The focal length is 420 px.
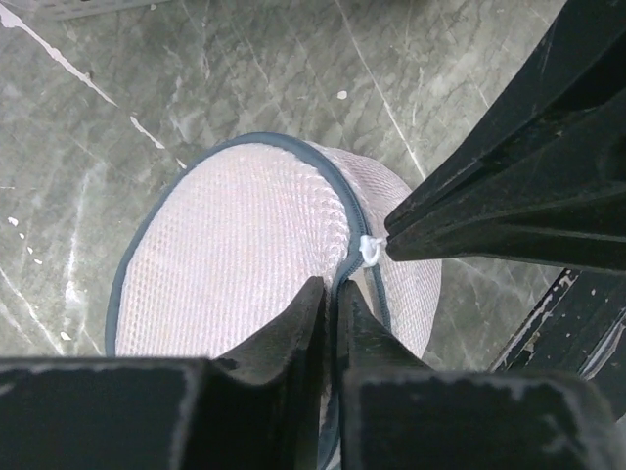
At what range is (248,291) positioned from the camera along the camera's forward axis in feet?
0.60

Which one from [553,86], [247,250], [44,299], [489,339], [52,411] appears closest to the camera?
[52,411]

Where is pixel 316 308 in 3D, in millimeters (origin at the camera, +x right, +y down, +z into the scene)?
(1, 19, 111)

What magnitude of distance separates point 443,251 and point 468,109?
0.770 feet

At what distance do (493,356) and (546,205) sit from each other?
0.876 feet

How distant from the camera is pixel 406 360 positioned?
7.7cm

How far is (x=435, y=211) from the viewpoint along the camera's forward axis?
0.368 ft

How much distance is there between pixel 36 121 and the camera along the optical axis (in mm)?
297

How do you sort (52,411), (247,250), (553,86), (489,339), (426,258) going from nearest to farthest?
(52,411) → (553,86) → (426,258) → (247,250) → (489,339)

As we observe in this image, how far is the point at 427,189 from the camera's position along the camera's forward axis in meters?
0.12

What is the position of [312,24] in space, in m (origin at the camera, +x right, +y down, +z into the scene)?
(0.000, -0.156, 0.314)

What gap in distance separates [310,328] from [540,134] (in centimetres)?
6.8

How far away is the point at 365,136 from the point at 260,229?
0.520 ft

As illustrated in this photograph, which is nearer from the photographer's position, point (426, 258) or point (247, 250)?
point (426, 258)

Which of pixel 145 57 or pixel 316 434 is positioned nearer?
pixel 316 434

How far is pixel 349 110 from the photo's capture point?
0.31 meters

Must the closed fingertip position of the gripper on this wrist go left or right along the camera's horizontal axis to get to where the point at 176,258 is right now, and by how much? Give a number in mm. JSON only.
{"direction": "left", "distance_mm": 75}

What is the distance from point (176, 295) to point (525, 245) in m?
0.16

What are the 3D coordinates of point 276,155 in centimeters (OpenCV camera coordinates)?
(-1.5, -3.5, 18.6)

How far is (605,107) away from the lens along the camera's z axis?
7.1 centimetres

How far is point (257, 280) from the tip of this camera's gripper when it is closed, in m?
0.04

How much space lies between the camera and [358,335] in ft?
0.30

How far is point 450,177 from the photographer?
11.0 cm

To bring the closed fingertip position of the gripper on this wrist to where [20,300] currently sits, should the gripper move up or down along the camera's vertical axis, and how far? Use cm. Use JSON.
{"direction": "down", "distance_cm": 2.4}

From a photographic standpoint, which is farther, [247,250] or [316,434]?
[247,250]

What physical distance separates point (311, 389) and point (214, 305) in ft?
0.38

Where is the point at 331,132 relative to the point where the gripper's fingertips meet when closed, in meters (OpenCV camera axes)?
(0.006, -0.094, 0.163)
